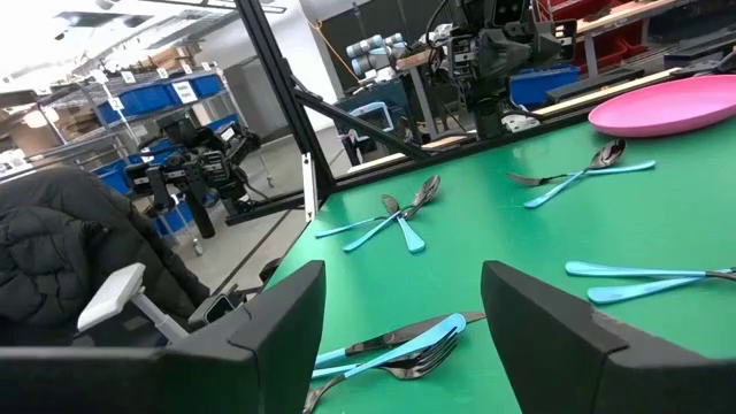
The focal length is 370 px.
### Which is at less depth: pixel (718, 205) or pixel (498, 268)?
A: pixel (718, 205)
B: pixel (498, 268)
B: pixel (498, 268)

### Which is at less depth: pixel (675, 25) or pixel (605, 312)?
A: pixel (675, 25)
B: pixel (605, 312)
B: pixel (605, 312)

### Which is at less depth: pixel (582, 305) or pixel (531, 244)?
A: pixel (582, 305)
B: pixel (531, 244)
A: pixel (582, 305)

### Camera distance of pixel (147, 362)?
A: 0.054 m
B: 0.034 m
B: 0.034 m

